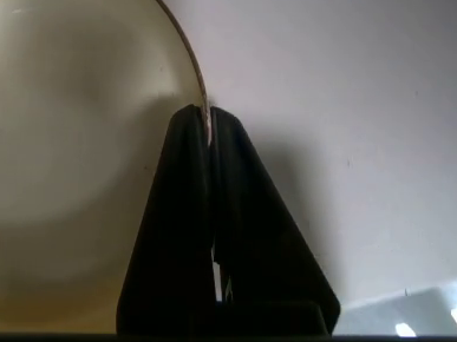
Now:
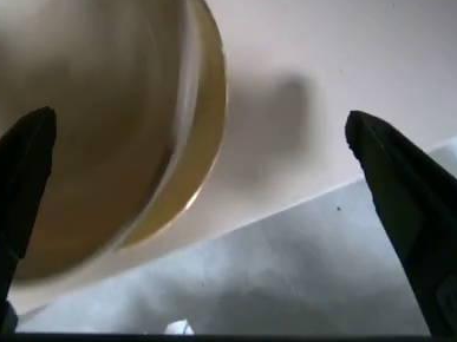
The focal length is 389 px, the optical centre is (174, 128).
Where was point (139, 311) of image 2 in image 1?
out of view
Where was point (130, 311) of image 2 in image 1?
out of view
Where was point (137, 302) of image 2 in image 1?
out of view
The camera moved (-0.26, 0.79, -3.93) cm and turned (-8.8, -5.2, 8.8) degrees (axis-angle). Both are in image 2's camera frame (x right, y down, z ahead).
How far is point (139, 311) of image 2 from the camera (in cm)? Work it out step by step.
Same point in image 1: out of view, so can't triangulate
Estimated depth ≈ 68.1 cm
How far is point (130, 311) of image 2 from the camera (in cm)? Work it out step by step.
Same point in image 1: out of view, so can't triangulate
Estimated depth ≈ 68.7 cm
